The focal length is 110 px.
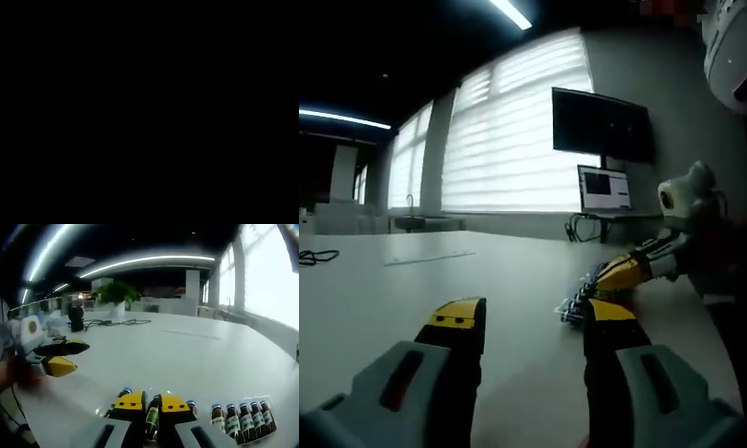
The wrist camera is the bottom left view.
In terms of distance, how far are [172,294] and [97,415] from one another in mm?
5586

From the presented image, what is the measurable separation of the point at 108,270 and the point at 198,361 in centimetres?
572.3

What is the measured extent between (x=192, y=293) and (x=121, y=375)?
5478mm

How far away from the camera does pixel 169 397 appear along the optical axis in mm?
92

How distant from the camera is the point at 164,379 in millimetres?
214

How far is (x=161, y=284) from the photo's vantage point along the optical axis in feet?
16.82

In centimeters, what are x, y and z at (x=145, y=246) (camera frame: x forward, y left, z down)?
(305.2, 19.7, -313.1)

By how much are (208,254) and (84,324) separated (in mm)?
4557

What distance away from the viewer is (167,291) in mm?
5172

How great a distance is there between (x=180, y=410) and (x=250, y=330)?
975mm

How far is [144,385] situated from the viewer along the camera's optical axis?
0.20 m

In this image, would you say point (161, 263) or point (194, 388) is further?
point (161, 263)

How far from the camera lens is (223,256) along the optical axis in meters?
2.56

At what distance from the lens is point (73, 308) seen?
1.654 ft

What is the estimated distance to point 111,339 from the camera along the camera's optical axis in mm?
431

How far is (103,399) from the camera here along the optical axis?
158mm

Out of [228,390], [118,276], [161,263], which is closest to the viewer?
[228,390]

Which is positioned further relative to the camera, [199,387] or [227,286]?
[227,286]

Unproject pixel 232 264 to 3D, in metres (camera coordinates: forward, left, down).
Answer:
(1.861, -2.118, -1.908)

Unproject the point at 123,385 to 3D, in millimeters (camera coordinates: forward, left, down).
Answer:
(197, 51, 94)

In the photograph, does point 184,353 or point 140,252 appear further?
point 140,252

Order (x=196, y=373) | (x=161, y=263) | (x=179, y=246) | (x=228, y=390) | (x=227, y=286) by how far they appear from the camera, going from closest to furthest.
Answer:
1. (x=228, y=390)
2. (x=196, y=373)
3. (x=227, y=286)
4. (x=179, y=246)
5. (x=161, y=263)

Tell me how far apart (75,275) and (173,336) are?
20.794 ft
